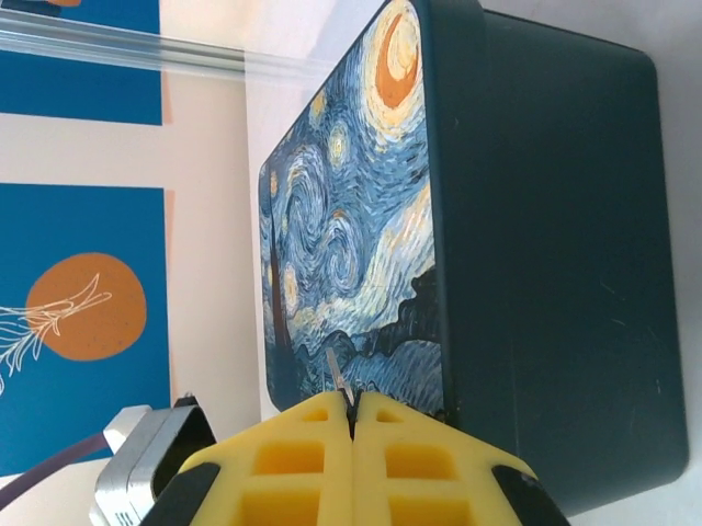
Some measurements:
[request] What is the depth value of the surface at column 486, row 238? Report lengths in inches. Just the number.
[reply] 3.8
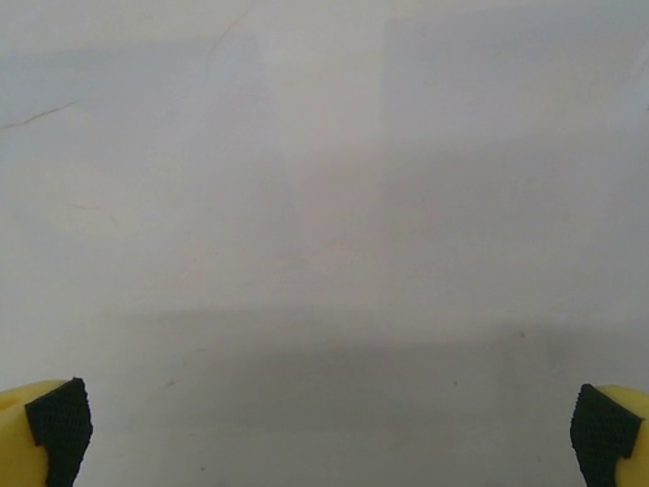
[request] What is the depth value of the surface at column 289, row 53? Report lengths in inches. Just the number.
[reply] 9.3
